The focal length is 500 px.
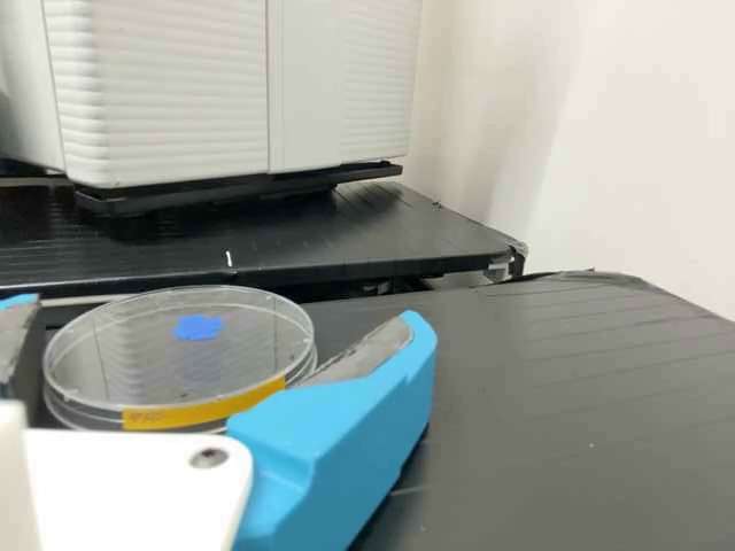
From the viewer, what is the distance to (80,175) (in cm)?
30.5

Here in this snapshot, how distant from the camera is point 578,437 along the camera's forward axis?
0.526ft

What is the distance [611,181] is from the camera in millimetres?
356

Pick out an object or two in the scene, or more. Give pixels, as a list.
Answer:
- clear round dish [122,361]

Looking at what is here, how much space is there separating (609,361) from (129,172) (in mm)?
283

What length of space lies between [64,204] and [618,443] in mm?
429

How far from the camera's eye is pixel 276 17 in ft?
1.16

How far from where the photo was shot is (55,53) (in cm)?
28.9

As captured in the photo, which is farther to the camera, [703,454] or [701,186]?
[701,186]

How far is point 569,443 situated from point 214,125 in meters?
0.29

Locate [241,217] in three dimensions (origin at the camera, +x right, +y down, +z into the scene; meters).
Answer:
(-0.103, -0.045, 0.394)

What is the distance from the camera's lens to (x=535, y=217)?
1.393 feet

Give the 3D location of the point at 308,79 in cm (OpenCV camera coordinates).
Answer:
(-4.9, -15.1, 38.9)

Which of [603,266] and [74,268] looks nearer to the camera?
[74,268]

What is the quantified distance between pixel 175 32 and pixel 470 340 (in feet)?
0.83

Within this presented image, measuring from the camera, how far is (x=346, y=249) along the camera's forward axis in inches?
13.26

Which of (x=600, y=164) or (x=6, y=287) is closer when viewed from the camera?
(x=6, y=287)

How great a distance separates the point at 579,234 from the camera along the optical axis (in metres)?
0.39
